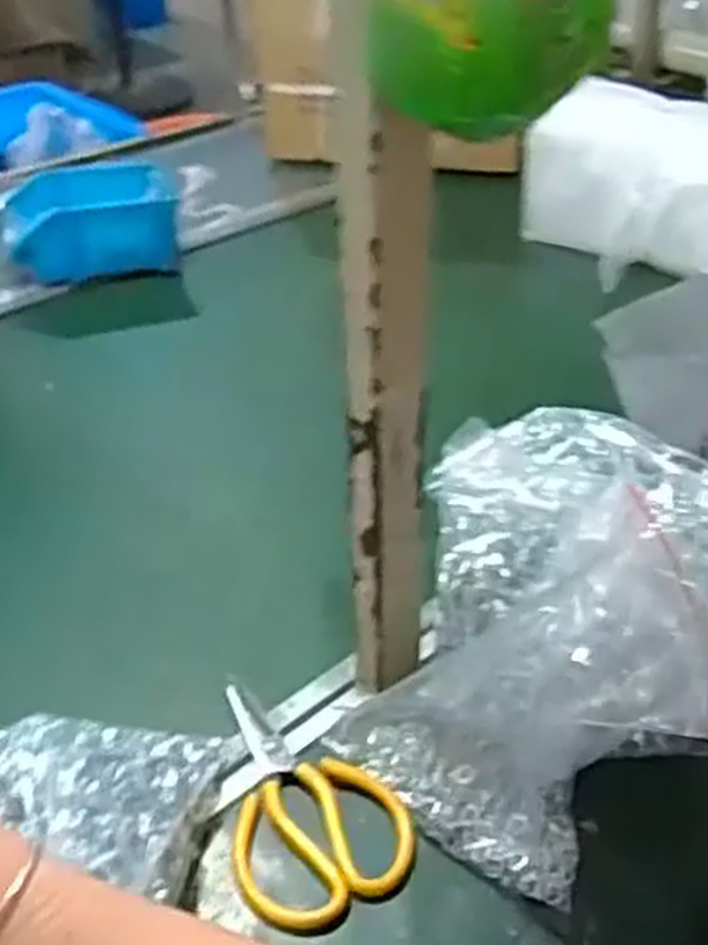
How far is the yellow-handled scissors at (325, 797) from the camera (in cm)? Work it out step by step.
Opposite edges: (229, 682), (397, 895)
Actual size across the view ≈ 16.5 cm
Size in the image = sqrt((397 - 229)^2 + (895 - 682)^2) = 271 px
Focal length ≈ 1070 px
Depth = focal length * actual size / size in the image = 1070 * 16.5 / 271 = 65.1 cm
